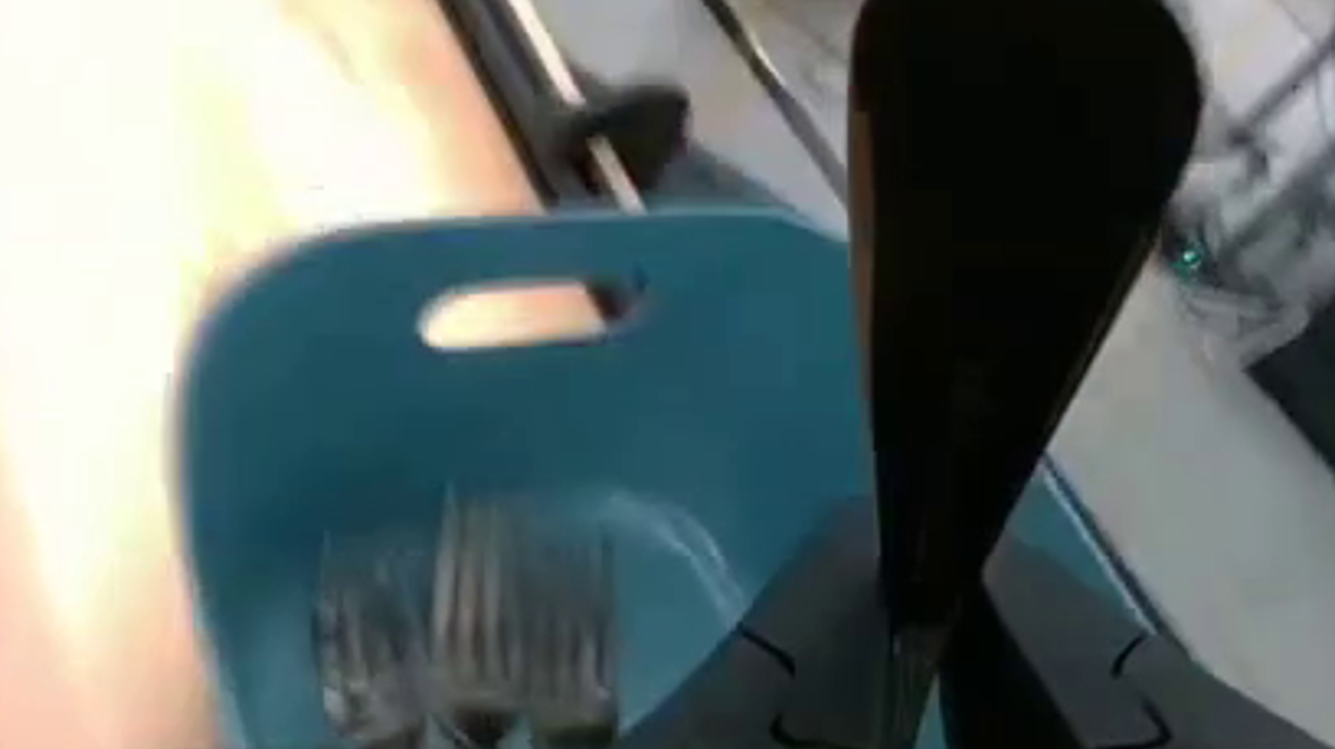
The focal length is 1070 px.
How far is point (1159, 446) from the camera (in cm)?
206.4
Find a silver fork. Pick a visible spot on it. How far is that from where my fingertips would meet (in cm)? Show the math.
Where the fingertips would meet: at (914, 547), depth ≈ 10.9 cm
Silver fork: at (574, 704), depth ≈ 28.5 cm
Forward = object depth − fingertip depth = 28.5 − 10.9 = 17.6 cm
Right of the fingertips ≈ -7.4 cm
Down from the fingertips ≈ 7.3 cm
Total distance = √(forward² + right² + down²) = √(17.6² + (-7.4)² + 7.3²) = 20.4 cm
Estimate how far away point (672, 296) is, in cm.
28.2
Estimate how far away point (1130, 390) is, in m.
2.140
